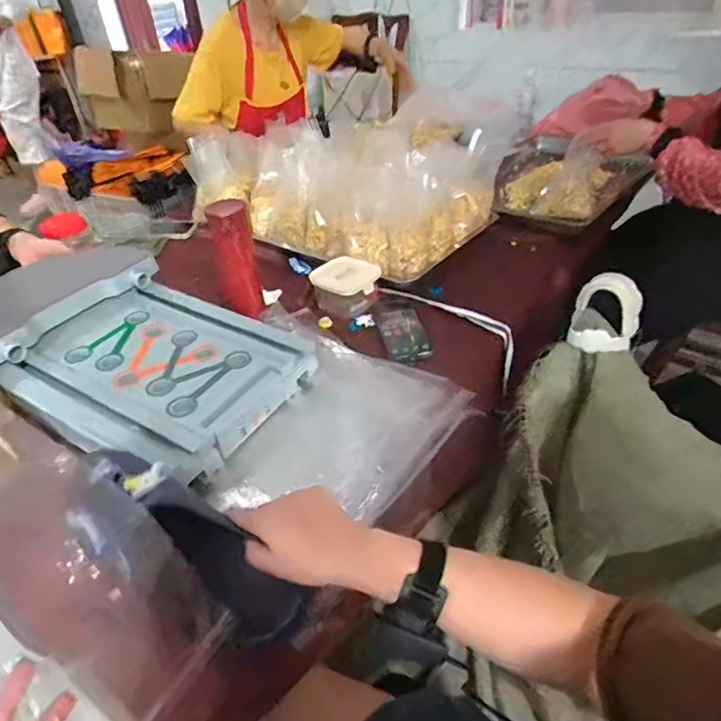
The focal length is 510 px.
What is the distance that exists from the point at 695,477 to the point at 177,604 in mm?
637

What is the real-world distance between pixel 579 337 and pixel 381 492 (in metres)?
0.502

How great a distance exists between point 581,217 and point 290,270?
0.732 m

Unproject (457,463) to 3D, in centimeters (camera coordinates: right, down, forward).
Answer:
(19.1, 20.4, 100.0)

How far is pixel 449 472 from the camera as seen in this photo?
39.89 inches

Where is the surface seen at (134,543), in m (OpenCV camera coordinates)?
(-0.202, 0.163, 0.452)

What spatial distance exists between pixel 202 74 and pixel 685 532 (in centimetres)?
157.6

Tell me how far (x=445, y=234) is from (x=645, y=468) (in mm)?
572

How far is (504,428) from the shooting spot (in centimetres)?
91.1

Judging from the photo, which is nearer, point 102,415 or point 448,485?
point 102,415

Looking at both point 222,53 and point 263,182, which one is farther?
point 222,53

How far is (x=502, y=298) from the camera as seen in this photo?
46.81 inches

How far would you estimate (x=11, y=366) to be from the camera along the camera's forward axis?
73.0 centimetres

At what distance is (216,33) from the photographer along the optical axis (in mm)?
1381

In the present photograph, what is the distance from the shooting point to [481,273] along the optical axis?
3.848 feet

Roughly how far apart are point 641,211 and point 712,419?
53.5 centimetres

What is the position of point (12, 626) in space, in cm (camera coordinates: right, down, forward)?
(-36.2, 27.7, 52.7)

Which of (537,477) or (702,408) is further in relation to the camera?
(702,408)

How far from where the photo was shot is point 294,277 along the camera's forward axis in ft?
3.544

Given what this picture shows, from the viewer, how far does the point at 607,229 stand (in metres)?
1.447

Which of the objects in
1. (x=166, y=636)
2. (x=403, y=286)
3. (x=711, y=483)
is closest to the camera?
(x=166, y=636)

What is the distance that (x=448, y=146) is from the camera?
104.8cm

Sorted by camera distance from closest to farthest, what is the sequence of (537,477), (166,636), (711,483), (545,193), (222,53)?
(166,636), (711,483), (537,477), (545,193), (222,53)
